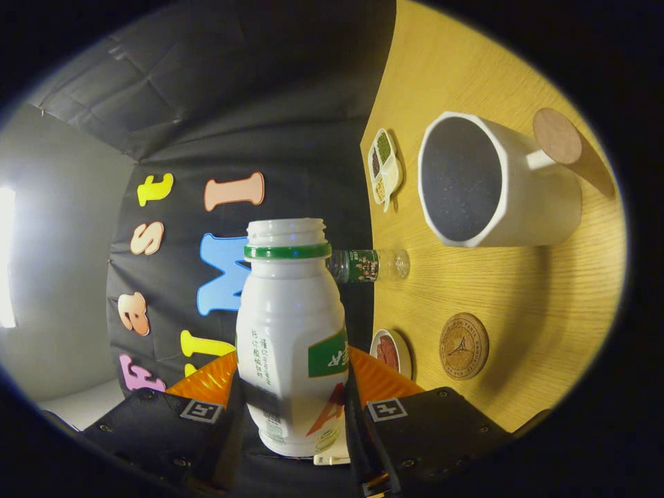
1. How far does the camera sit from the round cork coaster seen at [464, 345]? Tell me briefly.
21 centimetres from the camera.
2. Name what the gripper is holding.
An uncapped white plastic bottle
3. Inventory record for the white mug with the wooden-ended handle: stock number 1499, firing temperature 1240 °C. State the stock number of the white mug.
1499
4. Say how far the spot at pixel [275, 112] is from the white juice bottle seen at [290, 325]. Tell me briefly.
Estimated: 104 centimetres.
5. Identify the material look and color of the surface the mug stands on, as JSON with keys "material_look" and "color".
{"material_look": "wood grain", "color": "light yellow-brown"}
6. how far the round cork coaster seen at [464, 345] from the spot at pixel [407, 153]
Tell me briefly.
~37 centimetres
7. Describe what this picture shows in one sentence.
A wrist or hand-held gripper camera with a fisheye view shows a white bottle in front of a wood-grain table with a mug, a coaster and small dishes, beside a black backdrop decorated with colorful letters.
